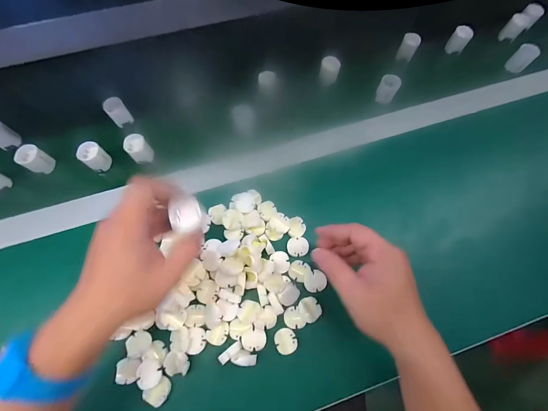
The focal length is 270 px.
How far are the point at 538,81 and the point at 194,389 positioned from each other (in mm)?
738

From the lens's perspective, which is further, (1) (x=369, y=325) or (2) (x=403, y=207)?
(2) (x=403, y=207)

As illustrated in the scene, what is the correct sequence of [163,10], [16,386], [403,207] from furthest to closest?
[403,207]
[163,10]
[16,386]

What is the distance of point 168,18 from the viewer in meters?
0.613

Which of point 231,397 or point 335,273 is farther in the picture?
point 231,397

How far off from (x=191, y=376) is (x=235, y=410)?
72 mm

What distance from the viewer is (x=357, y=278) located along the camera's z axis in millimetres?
257

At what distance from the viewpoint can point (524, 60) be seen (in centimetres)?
45.8

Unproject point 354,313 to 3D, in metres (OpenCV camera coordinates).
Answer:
(0.076, 0.102, 0.254)

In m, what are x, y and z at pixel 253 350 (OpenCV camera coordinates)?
(-0.024, 0.167, 0.306)

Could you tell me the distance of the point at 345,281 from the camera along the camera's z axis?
0.262m

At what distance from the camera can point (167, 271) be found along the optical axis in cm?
21.9

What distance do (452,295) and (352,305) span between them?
792 millimetres

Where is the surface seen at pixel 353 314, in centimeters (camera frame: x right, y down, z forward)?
(7.6, 10.4, 25.4)

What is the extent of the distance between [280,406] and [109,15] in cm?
78.8

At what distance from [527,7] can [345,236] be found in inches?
23.86

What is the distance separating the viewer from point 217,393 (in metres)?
0.343

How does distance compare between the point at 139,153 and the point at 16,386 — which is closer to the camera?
the point at 16,386

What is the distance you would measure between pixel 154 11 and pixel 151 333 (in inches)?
25.93

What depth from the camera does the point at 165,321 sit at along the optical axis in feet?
0.991

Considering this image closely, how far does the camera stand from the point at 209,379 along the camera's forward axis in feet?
1.131

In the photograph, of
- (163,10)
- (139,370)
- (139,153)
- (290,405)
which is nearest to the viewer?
(139,370)

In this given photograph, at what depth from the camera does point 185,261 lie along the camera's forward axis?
0.231 meters
